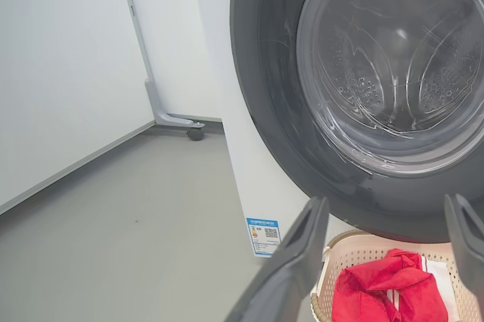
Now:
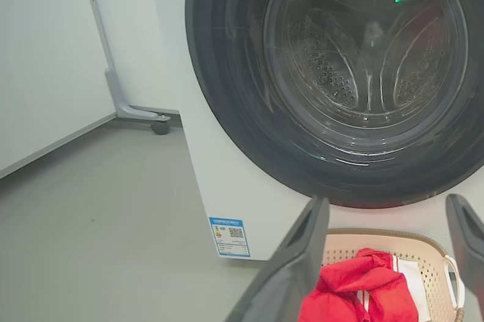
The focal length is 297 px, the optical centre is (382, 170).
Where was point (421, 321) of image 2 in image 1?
[451, 321]
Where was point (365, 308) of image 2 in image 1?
[396, 307]
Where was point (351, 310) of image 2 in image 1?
[382, 308]
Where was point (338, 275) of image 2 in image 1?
[370, 275]
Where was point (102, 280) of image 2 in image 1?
[148, 277]
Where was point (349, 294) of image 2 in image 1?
[380, 293]
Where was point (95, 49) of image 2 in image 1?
[135, 61]
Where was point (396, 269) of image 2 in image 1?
[425, 270]
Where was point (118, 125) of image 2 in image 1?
[156, 132]
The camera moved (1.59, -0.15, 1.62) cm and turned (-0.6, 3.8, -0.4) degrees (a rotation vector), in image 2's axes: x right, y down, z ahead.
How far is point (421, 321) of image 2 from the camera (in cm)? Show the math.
In image 1: (451, 321)
Lens distortion: small
With the camera's turn undone = (451, 321) rotated by (0.6, -3.8, 0.4) degrees = (429, 316)
Disparity in x = 429 - 421 = 8 px, too small to triangulate
Depth by eye ≈ 49.1 cm
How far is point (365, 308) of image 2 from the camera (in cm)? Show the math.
In image 1: (396, 307)
Lens distortion: small
With the camera's turn undone = (396, 307) rotated by (0.6, -3.8, 0.4) degrees = (375, 303)
Disparity in x = 375 - 365 = 10 px
Pixels from centre = 375 - 382 = -7 px
Depth = (focal length * move right - pixels from centre * move ahead) / disparity = (297 * 1.59 - (-7) * 1.62) / 10 = (472.23 - (-11.34)) / 10 = 483.57 / 10 = 48.4 cm
